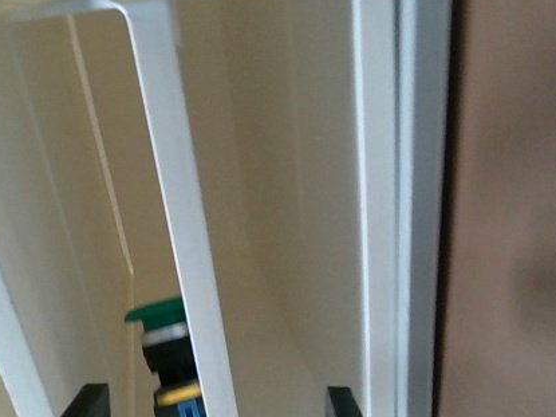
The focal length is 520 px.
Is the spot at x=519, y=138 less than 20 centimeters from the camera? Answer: Yes.
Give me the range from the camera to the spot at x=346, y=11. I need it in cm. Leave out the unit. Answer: 16.9
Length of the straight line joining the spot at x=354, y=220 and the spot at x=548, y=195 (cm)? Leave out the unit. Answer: 7.5
